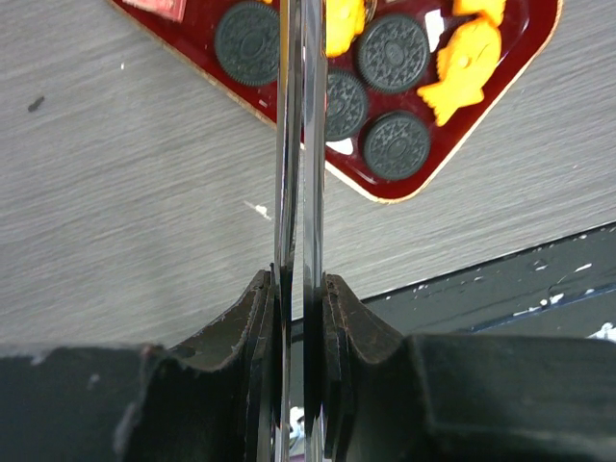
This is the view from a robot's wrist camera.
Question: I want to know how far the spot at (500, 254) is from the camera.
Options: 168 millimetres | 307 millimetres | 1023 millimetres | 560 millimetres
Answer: 307 millimetres

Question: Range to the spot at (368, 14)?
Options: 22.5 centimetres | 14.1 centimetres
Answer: 22.5 centimetres

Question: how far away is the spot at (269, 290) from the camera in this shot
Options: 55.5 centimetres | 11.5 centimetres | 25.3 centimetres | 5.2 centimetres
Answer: 11.5 centimetres

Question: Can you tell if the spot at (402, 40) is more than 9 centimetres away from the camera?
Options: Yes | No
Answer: Yes

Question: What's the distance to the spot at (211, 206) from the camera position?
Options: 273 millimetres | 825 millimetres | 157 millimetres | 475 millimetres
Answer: 273 millimetres

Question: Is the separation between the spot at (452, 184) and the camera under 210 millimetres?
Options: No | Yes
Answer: No

